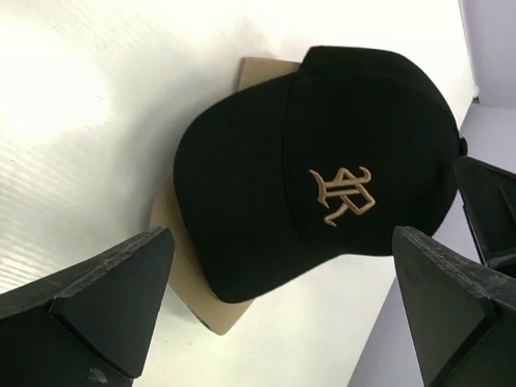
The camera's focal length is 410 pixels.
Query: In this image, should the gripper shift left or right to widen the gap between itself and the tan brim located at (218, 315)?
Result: right
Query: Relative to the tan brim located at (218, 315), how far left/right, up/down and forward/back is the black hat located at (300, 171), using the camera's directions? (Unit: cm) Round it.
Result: right by 6, up by 11, back by 3
